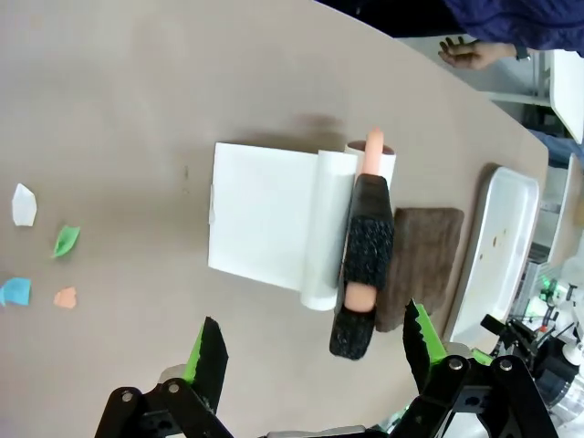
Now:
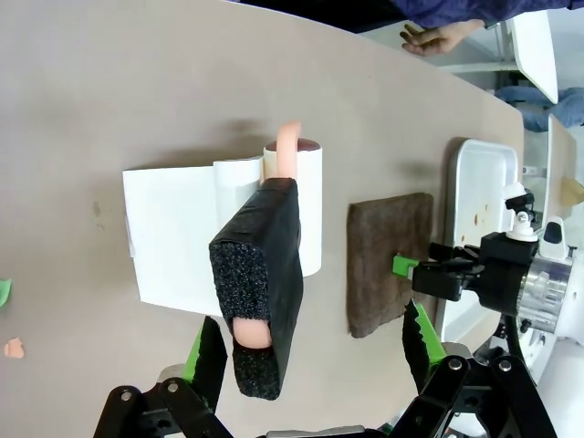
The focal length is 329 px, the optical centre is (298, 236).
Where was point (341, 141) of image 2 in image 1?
[398, 151]
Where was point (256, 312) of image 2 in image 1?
[374, 279]
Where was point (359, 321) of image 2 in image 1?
[386, 317]
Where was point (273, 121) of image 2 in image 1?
[348, 122]
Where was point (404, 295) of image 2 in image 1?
[426, 298]
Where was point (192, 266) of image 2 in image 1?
[272, 240]
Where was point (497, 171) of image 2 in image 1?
[520, 200]
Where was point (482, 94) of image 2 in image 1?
[517, 126]
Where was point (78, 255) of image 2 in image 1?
[157, 214]
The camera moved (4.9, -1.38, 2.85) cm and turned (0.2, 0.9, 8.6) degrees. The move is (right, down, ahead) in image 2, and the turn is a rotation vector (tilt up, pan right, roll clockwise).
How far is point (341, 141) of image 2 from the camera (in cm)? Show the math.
Match in image 1: (398, 151)
Lens distortion: too large to triangulate
Depth: about 33.1 cm
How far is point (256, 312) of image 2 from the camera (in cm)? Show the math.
Match in image 1: (374, 279)
Lens distortion: small
With the camera's turn undone = (374, 279) rotated by (-0.2, -0.9, -8.6) degrees = (374, 269)
Disparity in x = 374 - 256 = 118 px
Pixels from centre = 374 - 298 = 76 px
Depth = (focal length * move right - pixels from centre * move ahead) / disparity = (329 * 4.9 - 76 * 2.85) / 118 = (1612.1 - 216.6) / 118 = 1395.5 / 118 = 11.8 cm
